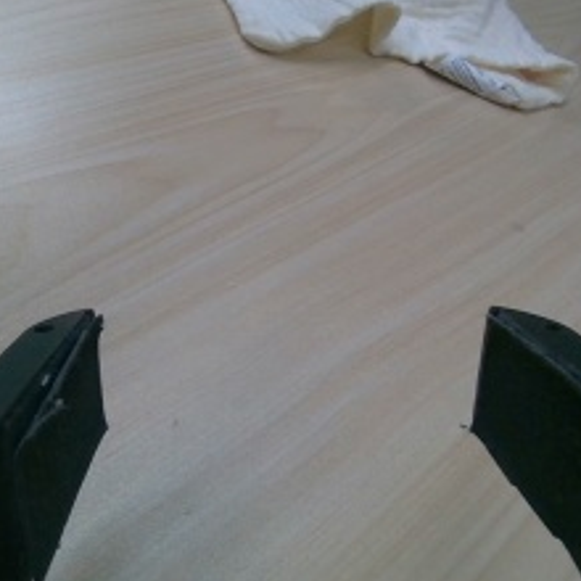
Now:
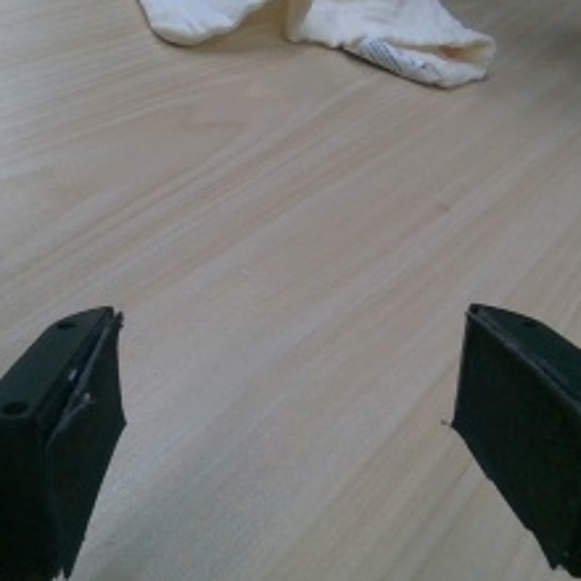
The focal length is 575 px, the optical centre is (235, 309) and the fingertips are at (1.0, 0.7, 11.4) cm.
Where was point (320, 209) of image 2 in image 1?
[397, 219]
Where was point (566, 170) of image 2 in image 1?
out of view
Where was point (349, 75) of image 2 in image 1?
[429, 91]
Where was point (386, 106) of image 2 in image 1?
[464, 124]
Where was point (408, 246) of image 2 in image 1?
[480, 262]
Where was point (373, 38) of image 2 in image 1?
[455, 56]
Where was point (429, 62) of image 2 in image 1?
[509, 83]
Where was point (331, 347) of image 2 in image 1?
[402, 351]
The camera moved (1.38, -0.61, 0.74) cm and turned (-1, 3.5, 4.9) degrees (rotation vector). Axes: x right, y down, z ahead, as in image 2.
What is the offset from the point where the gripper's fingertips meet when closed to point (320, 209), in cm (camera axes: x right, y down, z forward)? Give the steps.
Same point in image 1: (397, 219)
Lens distortion: small
Without the rotation = (397, 219) rotated by (1, -3.5, -4.9) degrees = (352, 198)
Disparity in x = 352 − 320 = 32 px
Pixels from centre = 352 − 235 = 117 px
Depth = (focal length × move right − pixels from centre × move ahead) ÷ disparity = (575 × 1.38 − 117 × 0.74) ÷ 32 = (793.5 − 86.58) ÷ 32 = 706.92 ÷ 32 = 22.1 cm
Right of the camera = (x − centre x) × depth ÷ focal length = (320 − 235) × 22.1 ÷ 575 = 3.3 cm
Down from the camera = (y − centre y) × depth ÷ focal length = (209 − 309) × 22.1 ÷ 575 = -3.8 cm
Offset = (right, down, depth) − fingertips = (3.3, -3.8, 22.1) − (1.0, 0.7, 11.4) = (2.3, -4.5, 10.7) cm
Between the fingers? no
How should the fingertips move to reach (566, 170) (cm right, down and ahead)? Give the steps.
Same point in image 1: out of view, so can't triangulate
Depth by eye ≈ 28.3 cm
Right of the camera = (x − centre x) × depth ÷ focal length = (566 − 235) × 28.3 ÷ 575 = 16.3 cm
Down from the camera = (y − centre y) × depth ÷ focal length = (170 − 309) × 28.3 ÷ 575 = -6.8 cm
Offset = (right, down, depth) − fingertips = (16.3, -6.8, 28.3) − (1.0, 0.7, 11.4) = (15.3, -7.5, 16.9) cm
Between the fingers? no
